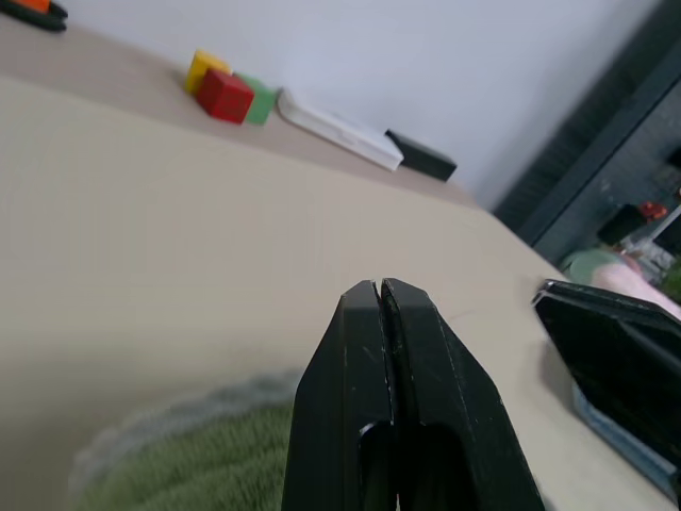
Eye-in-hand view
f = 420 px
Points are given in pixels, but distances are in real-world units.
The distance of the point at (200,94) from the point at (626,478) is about 0.502 m.
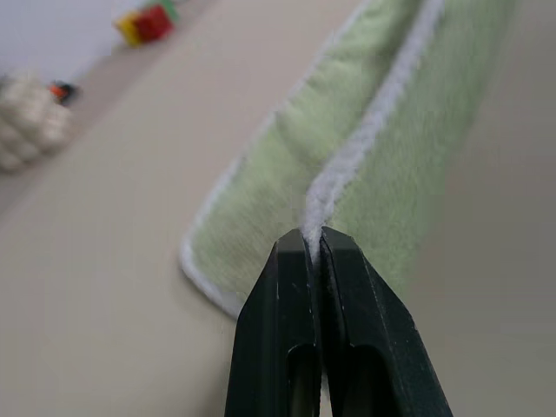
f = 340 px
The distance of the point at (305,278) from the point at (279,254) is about 0.010 m.
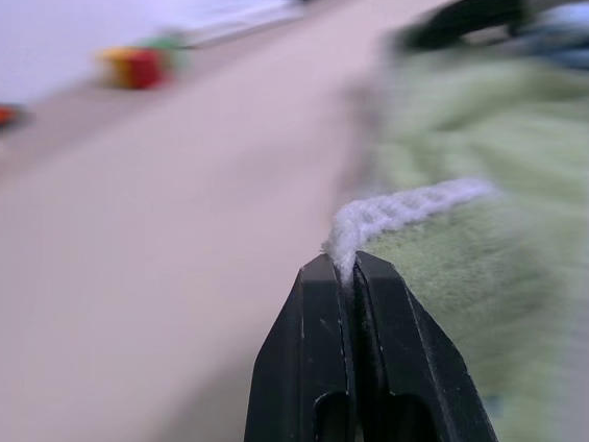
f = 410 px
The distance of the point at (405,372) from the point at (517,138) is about 0.222 m.
